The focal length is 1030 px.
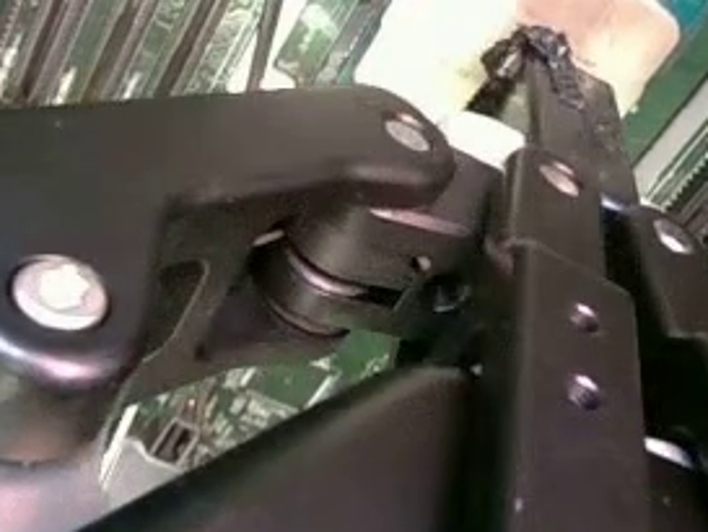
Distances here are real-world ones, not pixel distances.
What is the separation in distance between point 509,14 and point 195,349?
0.082 m

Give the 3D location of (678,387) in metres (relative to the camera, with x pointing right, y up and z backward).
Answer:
(0.033, -0.012, -0.103)

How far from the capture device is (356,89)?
0.388 feet

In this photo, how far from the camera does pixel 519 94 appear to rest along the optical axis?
153 millimetres

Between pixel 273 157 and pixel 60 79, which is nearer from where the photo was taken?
pixel 273 157

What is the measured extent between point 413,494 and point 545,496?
0.011 meters

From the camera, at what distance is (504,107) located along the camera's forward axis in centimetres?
15.7

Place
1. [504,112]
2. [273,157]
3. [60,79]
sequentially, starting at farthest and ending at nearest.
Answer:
[60,79] > [504,112] > [273,157]

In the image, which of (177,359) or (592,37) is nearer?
(177,359)

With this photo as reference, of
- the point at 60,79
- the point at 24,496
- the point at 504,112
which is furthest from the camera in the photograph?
the point at 60,79

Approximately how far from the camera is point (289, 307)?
11.5 cm

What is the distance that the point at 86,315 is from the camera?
75mm

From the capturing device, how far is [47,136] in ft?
0.291

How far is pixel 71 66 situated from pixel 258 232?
0.089 m

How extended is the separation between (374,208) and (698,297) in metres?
0.039

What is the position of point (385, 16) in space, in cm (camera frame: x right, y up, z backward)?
(0.5, 4.0, -16.4)

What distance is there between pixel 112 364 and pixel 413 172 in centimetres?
4.5

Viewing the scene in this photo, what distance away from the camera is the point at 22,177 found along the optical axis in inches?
3.28

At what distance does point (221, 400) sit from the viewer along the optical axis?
0.232 m

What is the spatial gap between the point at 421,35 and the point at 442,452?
0.318ft

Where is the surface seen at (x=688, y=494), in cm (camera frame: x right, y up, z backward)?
(3.0, -2.0, -9.0)

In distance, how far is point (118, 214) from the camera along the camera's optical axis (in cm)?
8.5

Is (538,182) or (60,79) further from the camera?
(60,79)
